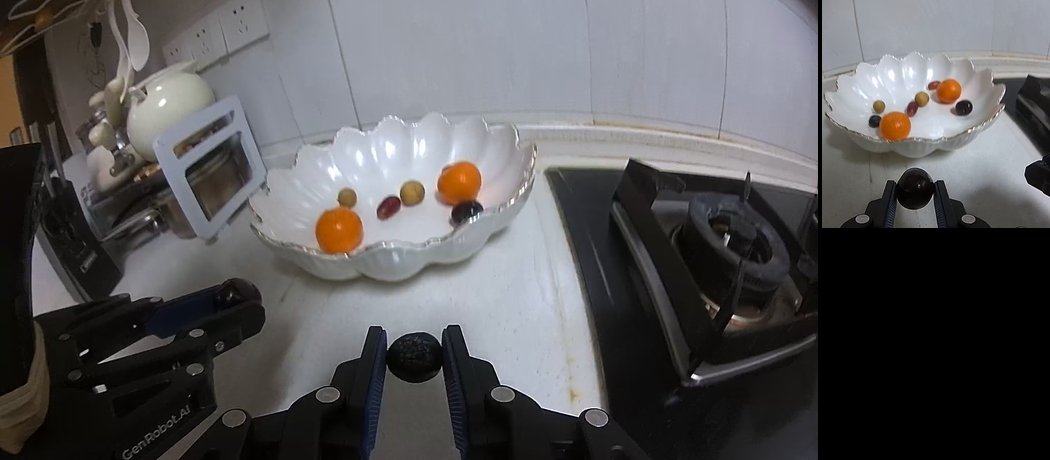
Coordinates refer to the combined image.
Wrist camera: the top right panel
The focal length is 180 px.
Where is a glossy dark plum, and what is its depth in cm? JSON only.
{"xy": [915, 190], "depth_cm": 11.0}
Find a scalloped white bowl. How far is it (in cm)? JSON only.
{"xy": [864, 88], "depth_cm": 33.0}
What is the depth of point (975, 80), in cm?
31.7
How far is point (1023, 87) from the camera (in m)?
0.311
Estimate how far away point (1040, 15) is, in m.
0.342
